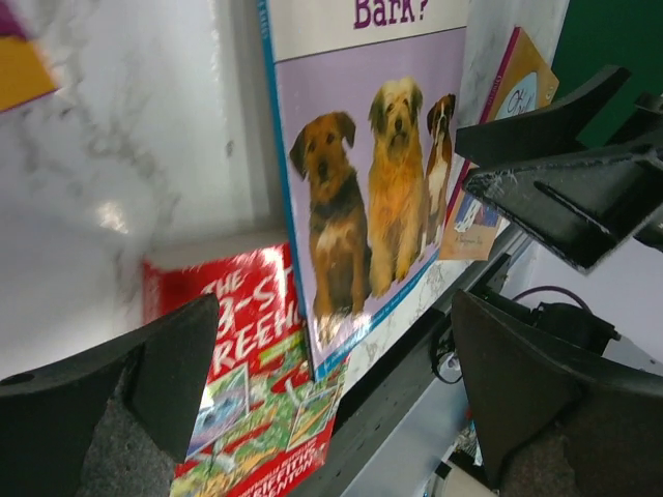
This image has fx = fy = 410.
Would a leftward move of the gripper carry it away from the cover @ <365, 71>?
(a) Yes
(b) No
a
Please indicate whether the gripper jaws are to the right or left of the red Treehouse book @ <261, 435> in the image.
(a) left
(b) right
b
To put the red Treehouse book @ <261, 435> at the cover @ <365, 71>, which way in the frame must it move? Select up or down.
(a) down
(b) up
b
